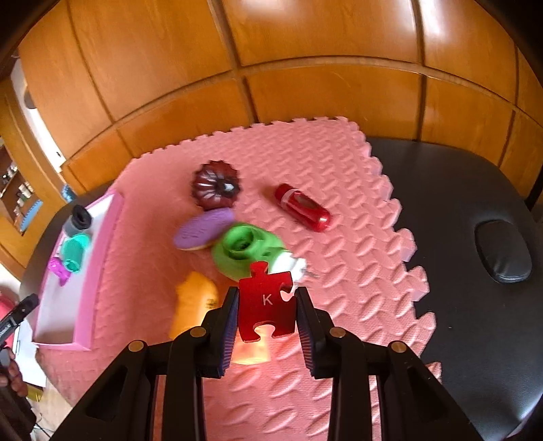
Let's figure out how wide the red capsule is. (Unit: centimeters) Number only. 2.5
Say which is more distant from the camera: the green toy at column 246, row 244 or the red block. green toy
Give me the direct distance from the red block at column 263, row 305 to the red capsule at column 291, row 199. (Unit: centimeters) Number only. 12.8
Estimate how far from the lens the red capsule is. (Unit: centimeters) Number only. 21.0
